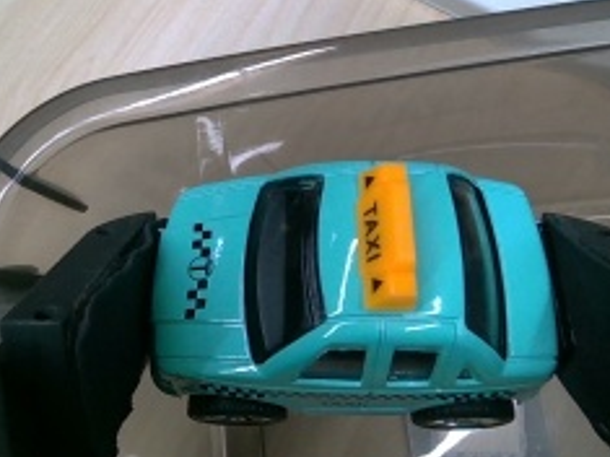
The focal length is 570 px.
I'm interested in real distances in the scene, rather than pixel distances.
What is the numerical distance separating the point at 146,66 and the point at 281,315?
8.11 inches

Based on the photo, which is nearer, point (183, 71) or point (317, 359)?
point (317, 359)

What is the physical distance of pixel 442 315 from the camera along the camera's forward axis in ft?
0.229

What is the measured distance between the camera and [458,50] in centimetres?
10.7

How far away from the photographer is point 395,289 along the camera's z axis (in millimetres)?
67

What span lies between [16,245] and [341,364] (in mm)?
75

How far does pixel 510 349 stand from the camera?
0.075 m

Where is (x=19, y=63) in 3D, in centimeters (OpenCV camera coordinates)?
(-12.9, -7.5, 25.3)

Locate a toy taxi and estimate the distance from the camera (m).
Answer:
(349, 284), 0.070 m

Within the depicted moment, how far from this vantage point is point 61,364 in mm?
61

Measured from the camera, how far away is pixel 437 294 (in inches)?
2.79

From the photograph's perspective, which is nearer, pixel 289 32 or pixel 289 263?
pixel 289 263

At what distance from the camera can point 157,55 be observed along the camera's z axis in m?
0.248

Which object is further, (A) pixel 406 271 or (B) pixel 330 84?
(B) pixel 330 84

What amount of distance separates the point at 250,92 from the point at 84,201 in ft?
0.152

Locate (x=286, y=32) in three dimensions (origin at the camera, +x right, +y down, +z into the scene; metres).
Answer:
(-0.008, -0.086, 0.246)

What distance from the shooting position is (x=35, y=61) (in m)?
0.252

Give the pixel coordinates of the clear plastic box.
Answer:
[141,89]
